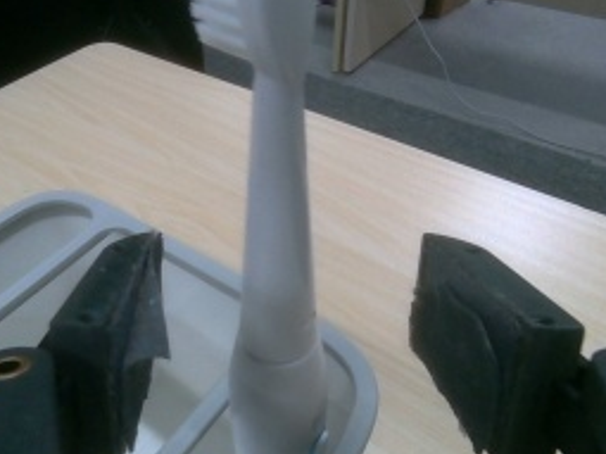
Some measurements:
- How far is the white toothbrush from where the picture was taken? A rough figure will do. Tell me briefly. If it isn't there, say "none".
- The camera is 9 centimeters from the white toothbrush.
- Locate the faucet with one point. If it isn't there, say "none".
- none
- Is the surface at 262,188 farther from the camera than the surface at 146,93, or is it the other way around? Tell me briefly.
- the surface at 146,93
